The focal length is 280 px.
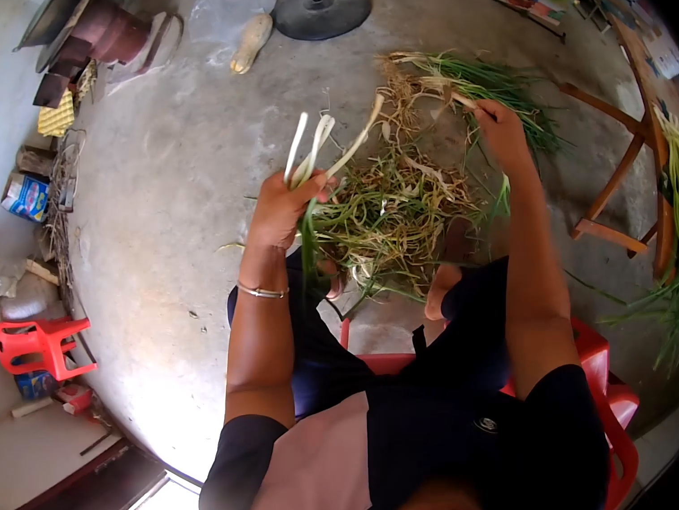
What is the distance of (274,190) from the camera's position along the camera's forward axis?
0.30 m

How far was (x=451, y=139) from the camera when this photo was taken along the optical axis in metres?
0.76

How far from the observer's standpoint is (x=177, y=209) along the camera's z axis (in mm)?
916

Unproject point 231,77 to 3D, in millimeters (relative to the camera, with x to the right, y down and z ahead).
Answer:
(-397, -692, 843)

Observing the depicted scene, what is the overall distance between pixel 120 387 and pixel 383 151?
178.0 cm

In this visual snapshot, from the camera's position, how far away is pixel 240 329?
1.043 feet

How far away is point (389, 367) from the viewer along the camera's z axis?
56.4 centimetres

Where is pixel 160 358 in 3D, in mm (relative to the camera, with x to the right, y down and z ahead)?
(-795, 474, 990)

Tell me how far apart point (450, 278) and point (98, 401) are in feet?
7.31

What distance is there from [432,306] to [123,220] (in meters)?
1.27

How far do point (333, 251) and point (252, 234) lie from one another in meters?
0.49

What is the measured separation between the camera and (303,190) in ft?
1.00

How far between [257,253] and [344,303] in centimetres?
58.4

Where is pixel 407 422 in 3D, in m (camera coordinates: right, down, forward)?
(0.133, 0.307, 0.432)

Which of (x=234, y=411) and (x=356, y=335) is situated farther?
(x=356, y=335)

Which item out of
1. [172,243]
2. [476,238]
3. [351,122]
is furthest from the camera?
[172,243]

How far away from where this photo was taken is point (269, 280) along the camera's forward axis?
314 mm

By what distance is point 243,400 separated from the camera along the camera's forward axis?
301 mm

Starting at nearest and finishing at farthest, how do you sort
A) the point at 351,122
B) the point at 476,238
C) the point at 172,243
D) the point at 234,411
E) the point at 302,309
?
the point at 234,411, the point at 302,309, the point at 476,238, the point at 351,122, the point at 172,243

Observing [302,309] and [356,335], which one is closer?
[302,309]

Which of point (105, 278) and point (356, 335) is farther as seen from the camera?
point (105, 278)

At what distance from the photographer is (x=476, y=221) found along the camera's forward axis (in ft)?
2.33

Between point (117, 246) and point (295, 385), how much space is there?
3.694 feet
